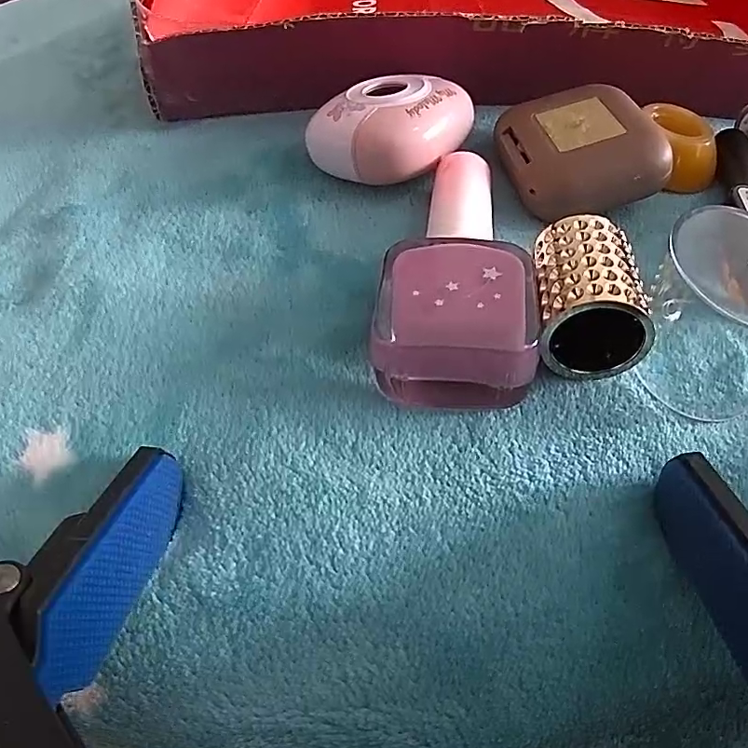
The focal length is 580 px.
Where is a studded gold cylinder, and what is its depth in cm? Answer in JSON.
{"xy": [595, 295], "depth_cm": 11.5}
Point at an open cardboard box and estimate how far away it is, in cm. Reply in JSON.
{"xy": [516, 72], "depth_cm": 19.6}
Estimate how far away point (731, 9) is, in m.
0.327
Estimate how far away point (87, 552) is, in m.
0.071
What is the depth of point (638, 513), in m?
0.104
